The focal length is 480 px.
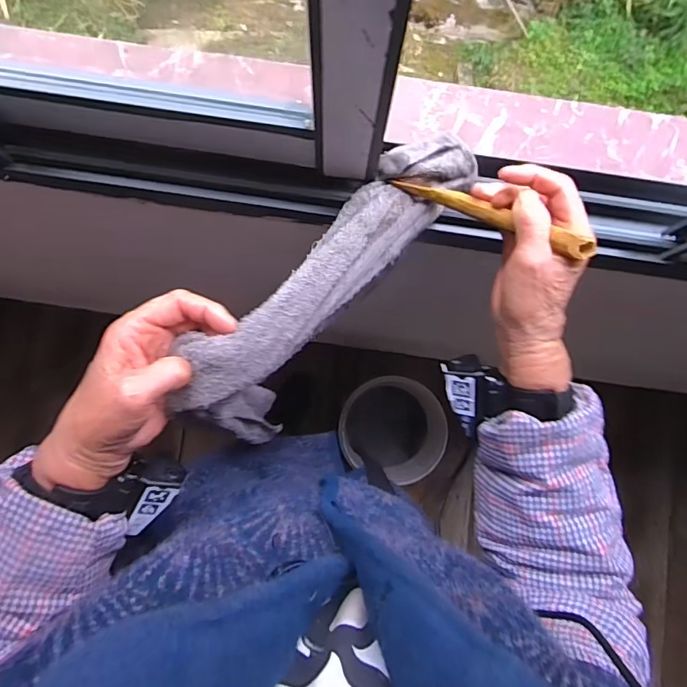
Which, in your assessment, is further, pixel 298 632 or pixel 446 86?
pixel 446 86

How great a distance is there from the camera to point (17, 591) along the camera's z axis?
0.30 m

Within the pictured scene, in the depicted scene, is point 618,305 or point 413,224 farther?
point 618,305

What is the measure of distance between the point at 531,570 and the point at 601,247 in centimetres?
31.4

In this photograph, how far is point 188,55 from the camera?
1.513 ft

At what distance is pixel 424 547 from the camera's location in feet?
1.13

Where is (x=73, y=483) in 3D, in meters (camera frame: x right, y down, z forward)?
(-0.177, 0.092, 0.314)

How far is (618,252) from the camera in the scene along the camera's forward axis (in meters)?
0.46

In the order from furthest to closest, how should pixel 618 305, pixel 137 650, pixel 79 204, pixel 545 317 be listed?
1. pixel 79 204
2. pixel 618 305
3. pixel 545 317
4. pixel 137 650

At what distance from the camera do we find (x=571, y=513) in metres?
0.35

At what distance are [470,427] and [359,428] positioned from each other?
0.85 metres

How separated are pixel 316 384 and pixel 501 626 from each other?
1196 mm

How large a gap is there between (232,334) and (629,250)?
0.38 meters

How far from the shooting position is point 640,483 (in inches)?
55.38

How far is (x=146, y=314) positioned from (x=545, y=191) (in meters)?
0.28

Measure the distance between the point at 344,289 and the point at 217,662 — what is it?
27.0 centimetres

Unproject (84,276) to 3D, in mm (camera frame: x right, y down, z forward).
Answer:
(-976, -251, 1795)

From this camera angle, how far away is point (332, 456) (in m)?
0.60

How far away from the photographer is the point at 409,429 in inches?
46.91

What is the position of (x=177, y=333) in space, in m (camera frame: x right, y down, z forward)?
(-0.116, -0.007, 0.334)

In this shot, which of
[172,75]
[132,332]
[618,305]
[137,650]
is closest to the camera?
[137,650]

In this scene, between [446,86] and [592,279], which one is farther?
[592,279]

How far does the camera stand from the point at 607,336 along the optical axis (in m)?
1.53
